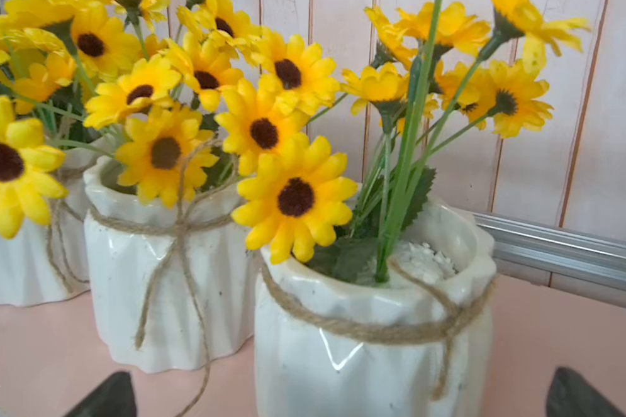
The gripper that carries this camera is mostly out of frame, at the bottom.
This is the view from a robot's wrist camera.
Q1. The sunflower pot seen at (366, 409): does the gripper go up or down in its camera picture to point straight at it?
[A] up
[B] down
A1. B

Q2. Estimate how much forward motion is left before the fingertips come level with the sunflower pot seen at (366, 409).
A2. 0.7 inches

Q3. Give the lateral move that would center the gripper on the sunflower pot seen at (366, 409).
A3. Right 0.2 inches

